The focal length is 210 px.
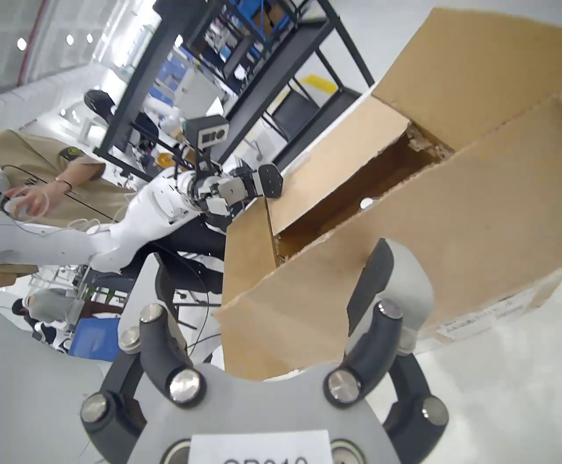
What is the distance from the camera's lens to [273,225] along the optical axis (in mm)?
348

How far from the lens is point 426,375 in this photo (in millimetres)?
254

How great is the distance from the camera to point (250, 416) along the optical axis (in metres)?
0.051

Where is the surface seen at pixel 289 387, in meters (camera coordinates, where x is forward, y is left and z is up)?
(0.057, -0.004, -0.043)

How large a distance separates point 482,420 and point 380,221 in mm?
279

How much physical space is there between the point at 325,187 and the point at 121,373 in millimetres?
282

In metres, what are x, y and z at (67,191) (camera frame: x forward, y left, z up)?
(0.702, 0.727, 0.134)

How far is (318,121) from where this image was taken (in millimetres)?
1054

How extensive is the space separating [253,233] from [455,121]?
0.300 metres

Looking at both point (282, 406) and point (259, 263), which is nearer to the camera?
point (282, 406)

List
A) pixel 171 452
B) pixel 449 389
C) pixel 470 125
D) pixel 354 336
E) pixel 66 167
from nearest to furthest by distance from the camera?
pixel 171 452 < pixel 354 336 < pixel 470 125 < pixel 449 389 < pixel 66 167

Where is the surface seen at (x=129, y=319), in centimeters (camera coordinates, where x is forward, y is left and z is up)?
(8.0, 5.6, -3.4)

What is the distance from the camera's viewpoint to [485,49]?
17.0 centimetres

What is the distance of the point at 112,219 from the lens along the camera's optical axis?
77.7 cm

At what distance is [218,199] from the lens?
29.5 centimetres

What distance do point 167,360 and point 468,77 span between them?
31.2cm

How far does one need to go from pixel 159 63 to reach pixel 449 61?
757mm

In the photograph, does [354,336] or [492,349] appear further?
[492,349]

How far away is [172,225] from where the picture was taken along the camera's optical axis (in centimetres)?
49.3

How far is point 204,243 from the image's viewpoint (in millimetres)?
1026

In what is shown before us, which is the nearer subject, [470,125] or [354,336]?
[354,336]

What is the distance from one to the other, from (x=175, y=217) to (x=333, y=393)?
0.494 meters

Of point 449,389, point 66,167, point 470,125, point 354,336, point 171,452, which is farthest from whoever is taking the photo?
point 66,167
